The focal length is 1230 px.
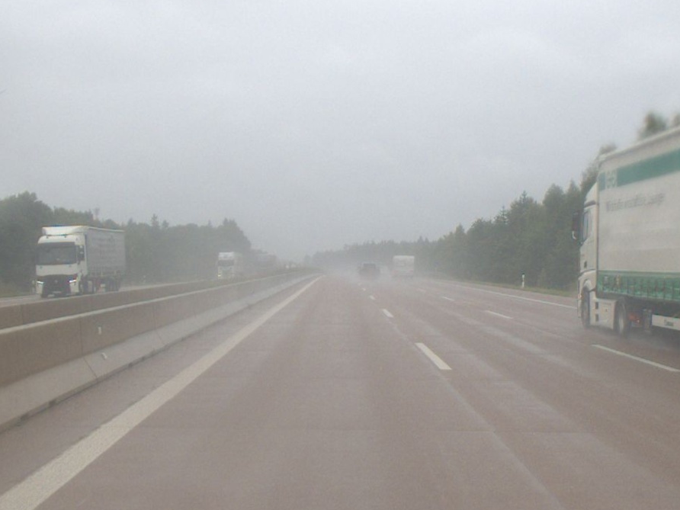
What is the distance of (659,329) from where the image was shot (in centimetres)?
2509

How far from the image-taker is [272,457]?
31.7 ft

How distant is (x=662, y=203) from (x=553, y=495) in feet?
53.6

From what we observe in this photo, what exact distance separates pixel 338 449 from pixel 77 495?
274cm

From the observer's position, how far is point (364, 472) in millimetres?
9224

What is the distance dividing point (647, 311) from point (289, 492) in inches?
703

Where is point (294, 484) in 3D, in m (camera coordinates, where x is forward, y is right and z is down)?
(8.68, -0.32, 1.54)

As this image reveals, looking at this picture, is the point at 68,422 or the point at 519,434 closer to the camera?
the point at 519,434

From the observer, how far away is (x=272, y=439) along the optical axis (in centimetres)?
1071

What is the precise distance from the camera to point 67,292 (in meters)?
72.7

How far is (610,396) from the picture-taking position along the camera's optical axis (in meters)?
14.3

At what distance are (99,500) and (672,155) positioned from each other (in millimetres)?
17372

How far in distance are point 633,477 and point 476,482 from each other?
1166mm

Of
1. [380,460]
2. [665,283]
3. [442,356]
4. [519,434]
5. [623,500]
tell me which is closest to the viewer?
[623,500]

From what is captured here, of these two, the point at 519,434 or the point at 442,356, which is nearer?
the point at 519,434

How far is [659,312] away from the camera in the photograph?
2532 centimetres

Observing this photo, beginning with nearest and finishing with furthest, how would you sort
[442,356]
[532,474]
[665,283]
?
[532,474], [442,356], [665,283]

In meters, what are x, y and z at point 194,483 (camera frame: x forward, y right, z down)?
(8.62, -1.01, 1.52)

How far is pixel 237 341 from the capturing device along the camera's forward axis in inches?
949

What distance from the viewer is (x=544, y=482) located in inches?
348

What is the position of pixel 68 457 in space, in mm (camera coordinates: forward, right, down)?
(9627, -2111, 1502)

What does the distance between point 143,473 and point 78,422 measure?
3.05 meters

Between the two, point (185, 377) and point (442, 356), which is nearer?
point (185, 377)
